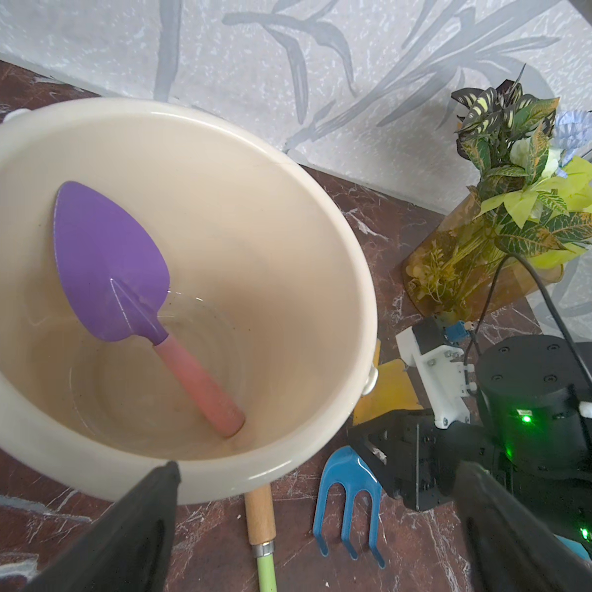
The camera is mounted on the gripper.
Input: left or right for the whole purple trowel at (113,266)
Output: left
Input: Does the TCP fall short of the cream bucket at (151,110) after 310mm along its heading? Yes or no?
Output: No
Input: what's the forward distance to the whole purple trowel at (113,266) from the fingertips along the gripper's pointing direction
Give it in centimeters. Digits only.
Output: 14.5
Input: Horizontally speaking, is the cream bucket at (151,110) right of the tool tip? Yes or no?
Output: No
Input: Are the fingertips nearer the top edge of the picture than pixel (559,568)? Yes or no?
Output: Yes
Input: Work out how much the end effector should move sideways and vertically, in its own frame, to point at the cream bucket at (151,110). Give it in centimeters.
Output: left: 10.0, up: 9.1
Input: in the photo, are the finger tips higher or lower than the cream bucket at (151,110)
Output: Lower
